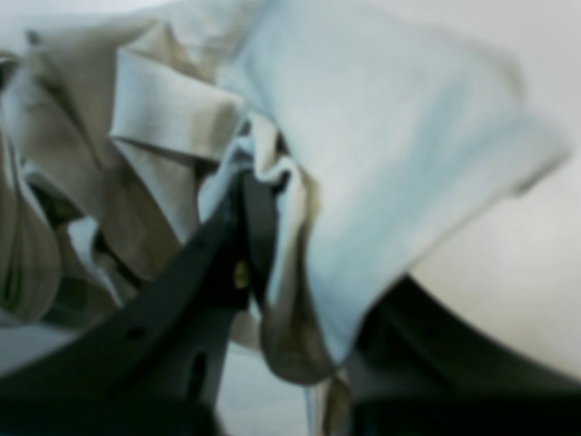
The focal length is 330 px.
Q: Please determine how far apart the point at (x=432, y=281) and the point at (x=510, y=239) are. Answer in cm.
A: 4.0 cm
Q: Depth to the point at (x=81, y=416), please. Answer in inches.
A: 1.4 in
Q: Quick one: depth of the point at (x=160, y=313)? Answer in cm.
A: 6.2 cm
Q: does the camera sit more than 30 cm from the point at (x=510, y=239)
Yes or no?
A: no
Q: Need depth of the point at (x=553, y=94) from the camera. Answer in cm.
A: 14.2 cm
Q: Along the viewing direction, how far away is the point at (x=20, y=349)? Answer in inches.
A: 9.0 in
